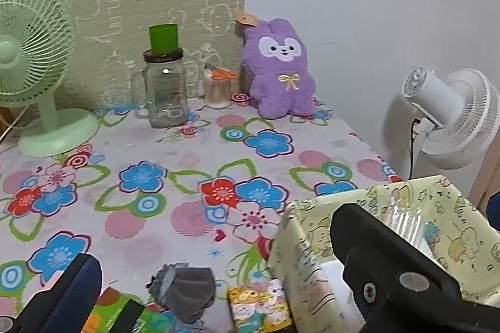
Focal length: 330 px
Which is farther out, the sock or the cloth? cloth
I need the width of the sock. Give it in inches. 2.2
